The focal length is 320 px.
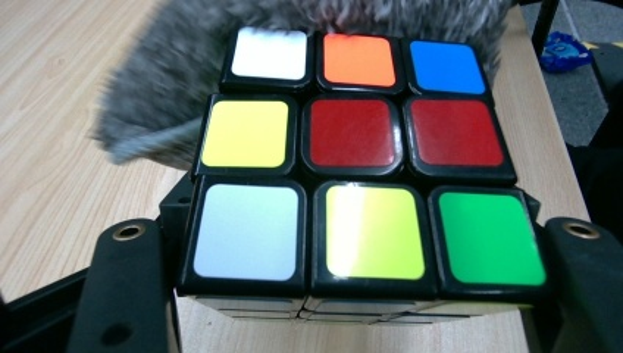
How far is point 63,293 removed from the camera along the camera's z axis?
0.219ft

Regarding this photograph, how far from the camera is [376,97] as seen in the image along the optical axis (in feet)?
0.25

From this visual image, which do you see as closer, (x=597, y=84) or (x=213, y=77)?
(x=213, y=77)

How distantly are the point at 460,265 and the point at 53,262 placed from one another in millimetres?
226

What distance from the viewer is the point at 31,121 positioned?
25.9cm

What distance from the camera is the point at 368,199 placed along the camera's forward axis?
6.6cm

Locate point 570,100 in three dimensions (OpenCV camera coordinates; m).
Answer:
(0.906, -0.266, 1.105)

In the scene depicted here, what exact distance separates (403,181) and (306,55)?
40mm

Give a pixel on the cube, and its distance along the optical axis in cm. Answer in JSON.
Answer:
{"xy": [356, 166], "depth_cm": 7.0}

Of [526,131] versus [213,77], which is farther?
[526,131]

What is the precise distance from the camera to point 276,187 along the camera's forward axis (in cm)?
6.8

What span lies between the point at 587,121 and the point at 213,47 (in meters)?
1.35

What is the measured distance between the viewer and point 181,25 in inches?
3.75

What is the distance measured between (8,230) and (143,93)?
183 millimetres

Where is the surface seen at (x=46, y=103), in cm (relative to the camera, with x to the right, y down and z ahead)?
(-22.6, -6.2, 26.9)

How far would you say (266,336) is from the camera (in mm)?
158

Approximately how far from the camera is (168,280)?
64mm

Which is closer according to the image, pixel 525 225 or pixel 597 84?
pixel 525 225
